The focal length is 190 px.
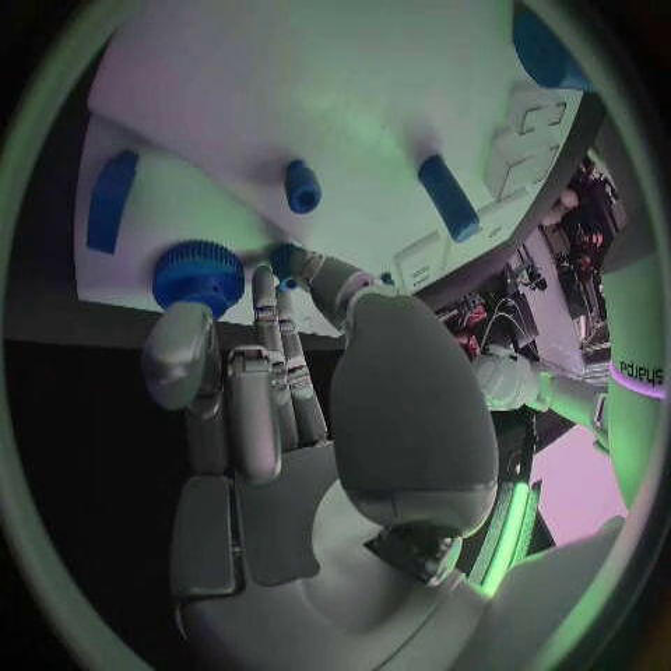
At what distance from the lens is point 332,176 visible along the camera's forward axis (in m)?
0.076

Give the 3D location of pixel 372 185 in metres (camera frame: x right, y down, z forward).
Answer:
(0.022, -0.063, 0.086)

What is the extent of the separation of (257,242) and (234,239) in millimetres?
15

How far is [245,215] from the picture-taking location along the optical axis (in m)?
0.083

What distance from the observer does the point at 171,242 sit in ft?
0.244

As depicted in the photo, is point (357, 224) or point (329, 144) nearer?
point (329, 144)

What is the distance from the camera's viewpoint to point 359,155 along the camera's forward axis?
0.069 m

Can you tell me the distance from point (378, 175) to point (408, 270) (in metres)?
0.144

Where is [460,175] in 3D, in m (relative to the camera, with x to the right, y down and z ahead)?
(0.088, -0.087, 0.092)

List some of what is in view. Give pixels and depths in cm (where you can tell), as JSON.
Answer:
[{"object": "knurled blue wheel", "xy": [200, 273], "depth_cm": 9.1}, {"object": "flat blue block", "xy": [112, 200]}]

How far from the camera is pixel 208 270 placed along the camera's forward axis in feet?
0.304

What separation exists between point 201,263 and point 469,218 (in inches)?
5.39

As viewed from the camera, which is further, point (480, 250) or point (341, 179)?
point (480, 250)

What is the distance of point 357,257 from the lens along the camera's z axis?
0.498ft

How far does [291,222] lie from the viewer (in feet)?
0.304

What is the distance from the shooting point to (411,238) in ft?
0.517

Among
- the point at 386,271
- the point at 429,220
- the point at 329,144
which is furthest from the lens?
the point at 386,271

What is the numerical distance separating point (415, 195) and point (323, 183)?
0.064 m
